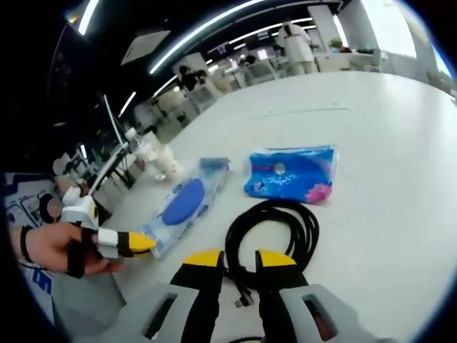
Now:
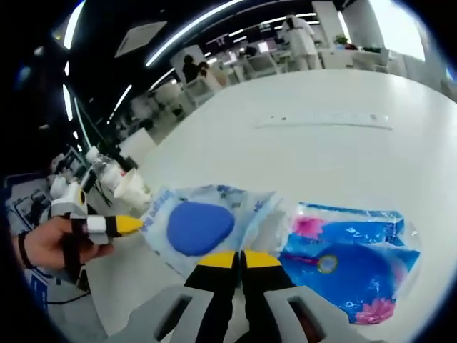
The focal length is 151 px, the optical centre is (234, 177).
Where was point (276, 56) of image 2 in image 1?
[275, 63]
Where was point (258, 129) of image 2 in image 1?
[255, 119]
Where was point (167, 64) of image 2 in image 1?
[170, 72]
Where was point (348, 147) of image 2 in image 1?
[313, 121]
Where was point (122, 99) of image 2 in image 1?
[126, 106]
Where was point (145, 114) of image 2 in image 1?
[149, 121]
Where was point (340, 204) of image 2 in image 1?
[304, 147]
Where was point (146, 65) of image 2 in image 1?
[150, 73]
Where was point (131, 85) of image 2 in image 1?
[135, 92]
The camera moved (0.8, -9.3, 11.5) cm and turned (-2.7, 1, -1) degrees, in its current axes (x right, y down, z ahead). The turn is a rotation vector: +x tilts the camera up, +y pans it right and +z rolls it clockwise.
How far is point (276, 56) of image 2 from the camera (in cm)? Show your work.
Same point in image 1: (275, 63)
Lens distortion: too large to triangulate
Estimated depth ≈ 202.9 cm
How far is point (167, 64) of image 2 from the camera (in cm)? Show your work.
Same point in image 1: (170, 72)
Lens distortion: too large to triangulate
Estimated depth ≈ 286.6 cm
